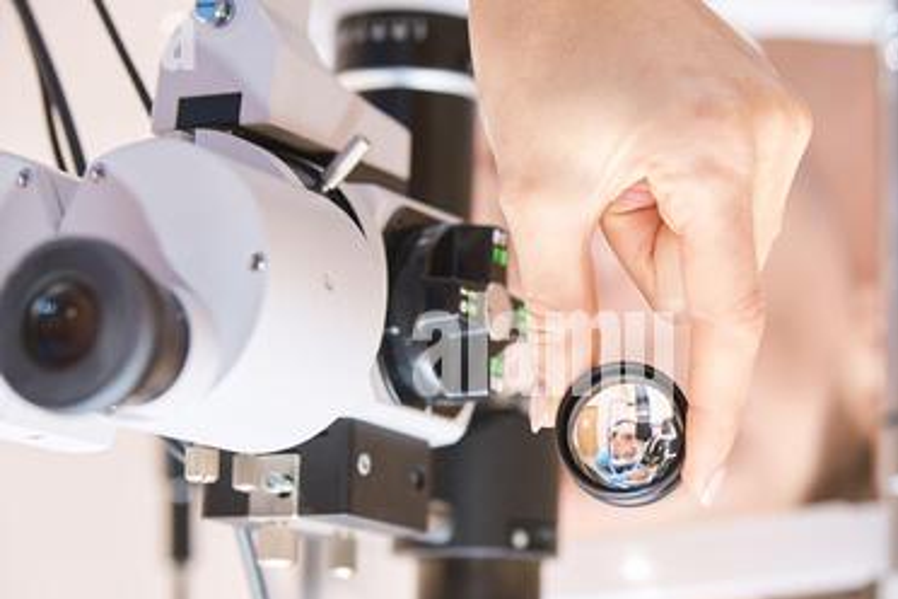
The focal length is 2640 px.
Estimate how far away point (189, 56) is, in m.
0.671
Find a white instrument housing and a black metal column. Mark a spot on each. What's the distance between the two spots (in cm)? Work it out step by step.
White instrument housing: at (252, 291), depth ~ 58.6 cm
Black metal column: at (496, 450), depth ~ 77.2 cm
Offset across the image ~ 6.4 cm
Depth offset = 77.2 - 58.6 = 18.6 cm
Straight-line distance = sqrt(offset across the image**2 + depth offset**2) = sqrt(6.4**2 + 18.6**2) = 19.7 cm
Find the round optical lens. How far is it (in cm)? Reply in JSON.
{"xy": [624, 433], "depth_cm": 61.2}
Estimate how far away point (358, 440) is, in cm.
67.7
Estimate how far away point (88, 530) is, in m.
0.958
